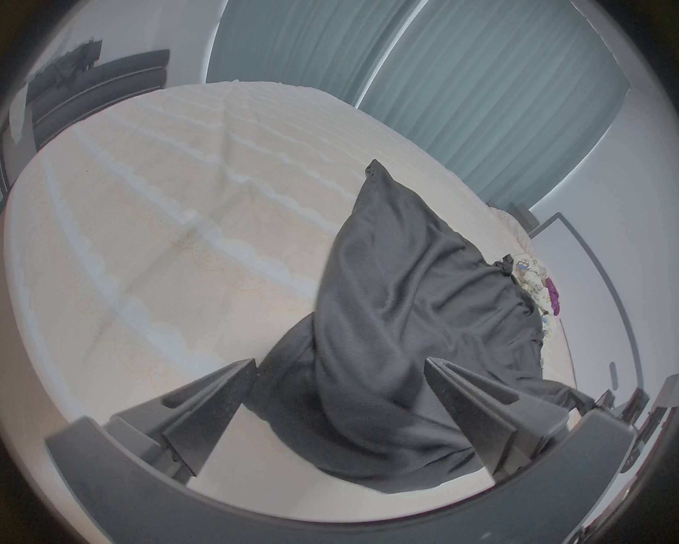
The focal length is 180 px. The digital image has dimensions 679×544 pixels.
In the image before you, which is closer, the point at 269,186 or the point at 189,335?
the point at 189,335

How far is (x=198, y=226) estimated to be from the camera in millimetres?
117

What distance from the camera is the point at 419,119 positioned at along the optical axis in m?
1.059

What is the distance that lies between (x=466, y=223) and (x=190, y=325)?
23.75 inches

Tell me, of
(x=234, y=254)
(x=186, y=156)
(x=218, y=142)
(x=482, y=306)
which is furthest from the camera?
(x=482, y=306)

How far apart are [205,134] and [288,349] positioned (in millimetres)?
291

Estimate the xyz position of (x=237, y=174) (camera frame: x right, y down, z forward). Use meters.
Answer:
(-0.106, -0.102, 0.164)

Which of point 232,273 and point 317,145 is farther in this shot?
point 317,145

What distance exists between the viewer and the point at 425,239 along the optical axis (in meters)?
0.244

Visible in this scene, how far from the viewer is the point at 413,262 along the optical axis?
20.1 centimetres

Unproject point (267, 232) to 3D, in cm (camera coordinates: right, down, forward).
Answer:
(-5.8, -3.2, 14.3)

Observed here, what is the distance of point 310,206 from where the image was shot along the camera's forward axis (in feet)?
0.602

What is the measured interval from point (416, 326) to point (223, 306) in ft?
0.490

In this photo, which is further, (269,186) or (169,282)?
(269,186)

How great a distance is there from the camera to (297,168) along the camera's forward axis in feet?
0.709

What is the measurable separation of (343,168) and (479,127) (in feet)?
5.056

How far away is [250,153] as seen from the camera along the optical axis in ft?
0.635

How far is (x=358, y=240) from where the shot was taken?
168mm

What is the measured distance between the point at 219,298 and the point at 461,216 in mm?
578

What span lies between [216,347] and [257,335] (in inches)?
0.98

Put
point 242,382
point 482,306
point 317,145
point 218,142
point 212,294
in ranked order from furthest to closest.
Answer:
1. point 317,145
2. point 482,306
3. point 218,142
4. point 212,294
5. point 242,382

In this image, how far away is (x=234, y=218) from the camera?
0.447ft

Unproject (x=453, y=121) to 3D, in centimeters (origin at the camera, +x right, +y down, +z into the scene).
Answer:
(85.5, -111.3, 97.6)
